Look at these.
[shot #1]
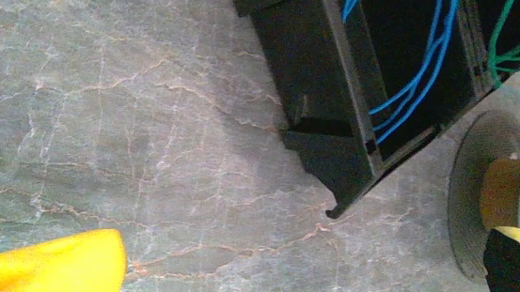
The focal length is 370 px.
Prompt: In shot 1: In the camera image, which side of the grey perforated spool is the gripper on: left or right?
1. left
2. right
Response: 1

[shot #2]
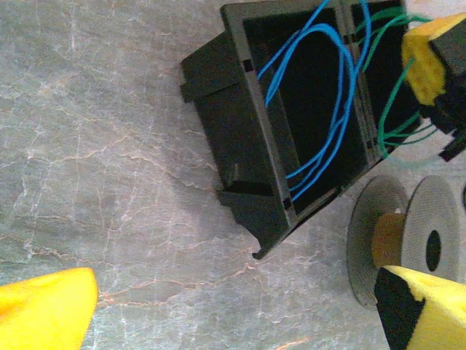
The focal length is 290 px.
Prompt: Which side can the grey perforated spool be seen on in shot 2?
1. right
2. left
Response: 1

